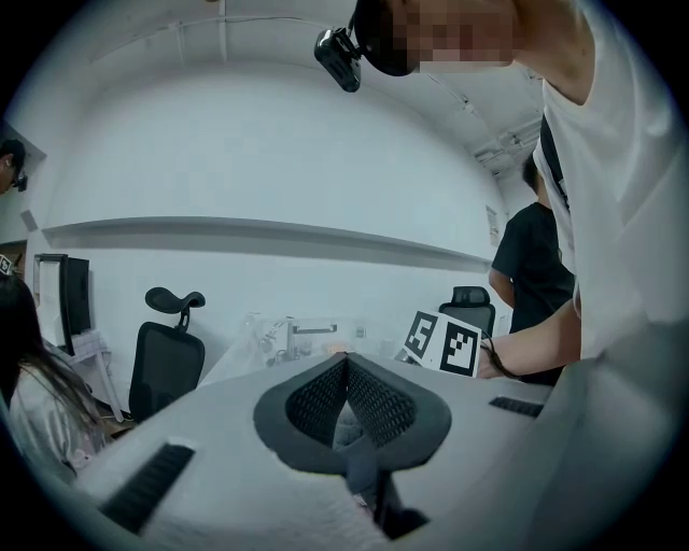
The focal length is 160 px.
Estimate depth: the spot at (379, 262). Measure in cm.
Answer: Its depth is about 117.1 cm.
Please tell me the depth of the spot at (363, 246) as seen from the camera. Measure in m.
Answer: The camera is 1.132 m from the spot at (363, 246).
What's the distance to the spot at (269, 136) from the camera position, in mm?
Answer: Depth: 784 mm.
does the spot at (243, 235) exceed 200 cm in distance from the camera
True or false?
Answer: False.
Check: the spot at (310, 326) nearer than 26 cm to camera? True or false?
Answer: False.
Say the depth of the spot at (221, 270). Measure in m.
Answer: That's 0.821 m.
